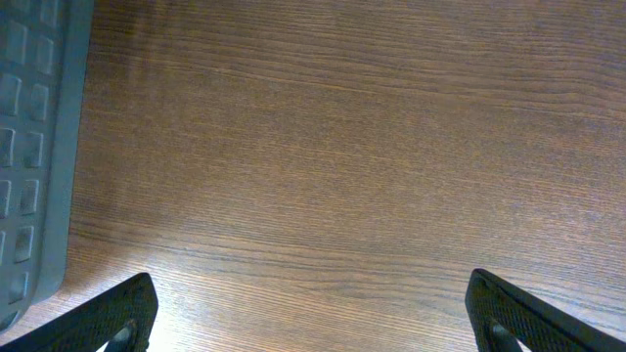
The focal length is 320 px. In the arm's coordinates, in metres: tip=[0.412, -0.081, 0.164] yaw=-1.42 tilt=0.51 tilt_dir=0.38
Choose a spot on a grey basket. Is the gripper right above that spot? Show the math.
Grey basket: pixel (44, 24)
Going straight down, the gripper lands at: (339, 225)
Error right in the image ≈ -0.222 m
Error up in the image ≈ 0.154 m
Image right, in the arm's axes = (cos(yaw), sin(yaw)) = (cos(-1.42), sin(-1.42)) = (0.150, -0.989)
Image up, in the arm's axes = (-sin(yaw), cos(yaw)) = (0.989, 0.150)
Move = error right · image right + error up · image up = -0.222 · (0.150, -0.989) + 0.154 · (0.989, 0.150) = (0.119, 0.243) m
Goal = tip + move = (0.412, -0.081) + (0.119, 0.243) = (0.531, 0.162) m
Distance to move = √(0.119² + 0.243²) = 0.271 m
Lined up (within 0.02 m)? 0.271 ≥ 0.02, so no
